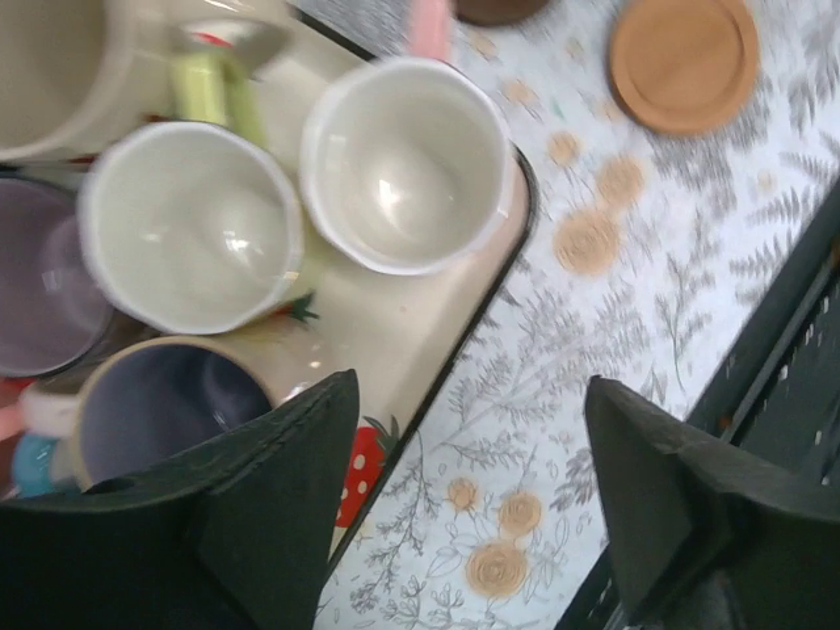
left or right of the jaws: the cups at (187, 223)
left
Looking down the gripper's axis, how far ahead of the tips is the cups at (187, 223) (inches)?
4.8 inches
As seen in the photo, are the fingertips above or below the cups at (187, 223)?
below
